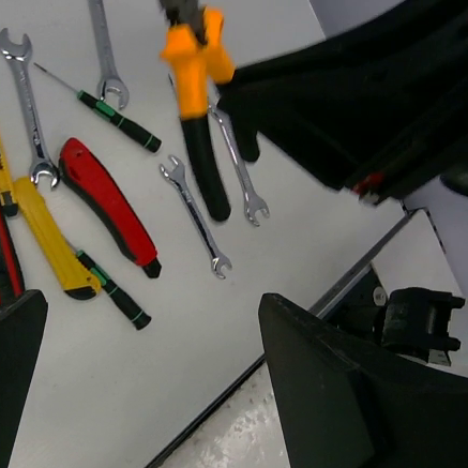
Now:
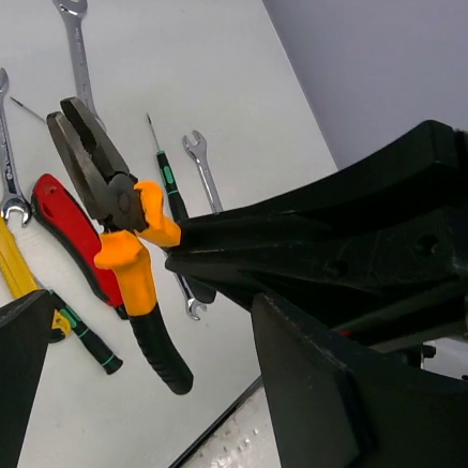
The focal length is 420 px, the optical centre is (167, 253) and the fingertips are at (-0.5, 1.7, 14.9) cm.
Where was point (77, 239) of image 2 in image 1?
[104, 200]
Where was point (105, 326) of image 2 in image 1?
[133, 284]
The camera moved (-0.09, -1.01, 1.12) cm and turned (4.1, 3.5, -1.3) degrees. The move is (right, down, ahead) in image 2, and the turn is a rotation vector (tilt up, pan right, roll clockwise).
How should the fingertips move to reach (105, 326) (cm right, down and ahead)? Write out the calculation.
Match in image 1: (133, 284)
Lens distortion: small
Corrected for the turn = (133, 284) rotated by (-4.1, -3.5, 1.3) degrees = (106, 314)
Shift in y = 314 - 326 = -12 px
Pixels from centre = 314 - 253 = 61 px
Depth = (focal length · move down - pixels from centre · move ahead) / shift = (420 · (-1.01) - 61 · 1.12) / (-12) = (-424.2 - 68.32) / (-12) = -492.52 / (-12) = 41.0 cm
Right of the camera = (x - centre x) · depth / focal length = (105 - 167) · 41.0 / 420 = -6.1 cm
Down from the camera = (y - centre y) · depth / focal length = (326 - 253) · 41.0 / 420 = 7.1 cm
Offset = (right, down, depth) - fingertips = (-6.1, 7.1, 41.0) - (-0.5, 1.7, 14.9) = (-5.6, 5.4, 26.1) cm
Between the fingers? no
